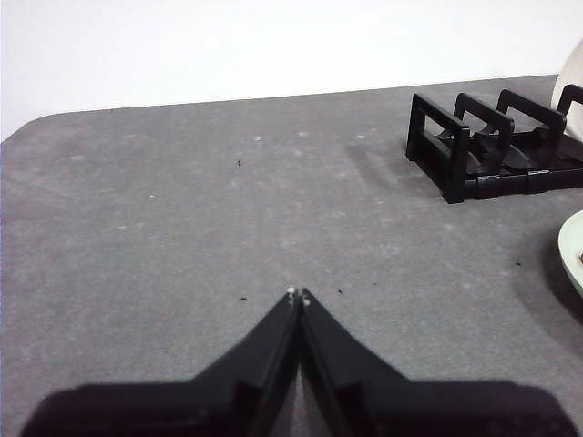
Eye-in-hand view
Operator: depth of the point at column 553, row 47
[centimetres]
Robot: 78.7 cm
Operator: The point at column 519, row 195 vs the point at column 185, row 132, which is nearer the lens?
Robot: The point at column 519, row 195
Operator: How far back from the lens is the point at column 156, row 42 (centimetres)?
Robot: 67.7 cm
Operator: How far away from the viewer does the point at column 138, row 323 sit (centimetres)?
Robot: 28.9 cm
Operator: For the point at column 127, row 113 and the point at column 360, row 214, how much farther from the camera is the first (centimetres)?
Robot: 29.7 cm
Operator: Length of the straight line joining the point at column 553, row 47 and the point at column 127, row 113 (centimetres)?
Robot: 79.0 cm
